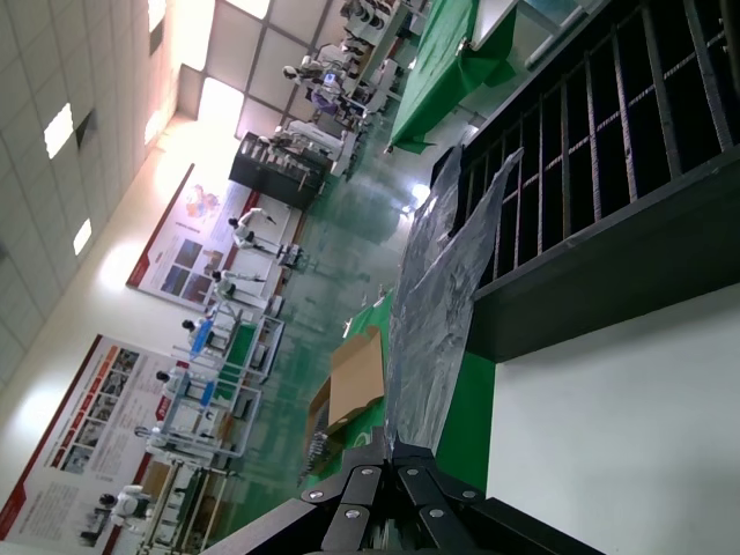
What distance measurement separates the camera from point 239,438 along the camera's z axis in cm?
633.0

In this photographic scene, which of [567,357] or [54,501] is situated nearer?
[567,357]

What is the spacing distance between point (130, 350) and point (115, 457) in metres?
1.574

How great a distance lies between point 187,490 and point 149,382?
2.124m

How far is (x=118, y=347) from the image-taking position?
7099 millimetres

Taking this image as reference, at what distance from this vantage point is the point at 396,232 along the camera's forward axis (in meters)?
3.828

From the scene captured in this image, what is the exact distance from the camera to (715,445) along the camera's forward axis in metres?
0.387

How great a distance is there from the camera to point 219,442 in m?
6.357

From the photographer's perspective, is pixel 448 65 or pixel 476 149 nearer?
pixel 476 149

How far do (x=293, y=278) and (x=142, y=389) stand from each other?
2.926m

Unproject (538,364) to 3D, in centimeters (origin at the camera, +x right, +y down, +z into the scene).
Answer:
(23.4, 12.2, 61.7)

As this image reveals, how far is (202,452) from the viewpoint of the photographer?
247.32 inches

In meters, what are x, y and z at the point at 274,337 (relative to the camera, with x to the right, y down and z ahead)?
(-1.408, 0.940, 6.933)

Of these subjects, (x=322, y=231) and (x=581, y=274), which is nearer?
(x=581, y=274)

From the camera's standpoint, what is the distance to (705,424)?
39.9 centimetres

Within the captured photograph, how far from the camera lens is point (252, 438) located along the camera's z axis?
595.3 centimetres

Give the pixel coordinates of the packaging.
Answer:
[445,279]

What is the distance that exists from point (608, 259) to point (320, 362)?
414.1cm
